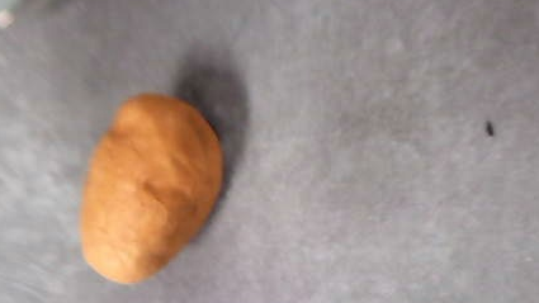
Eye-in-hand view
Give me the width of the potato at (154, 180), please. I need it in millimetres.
61 mm
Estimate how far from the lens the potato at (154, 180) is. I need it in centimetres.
25.2 cm
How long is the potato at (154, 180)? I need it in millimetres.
90 mm
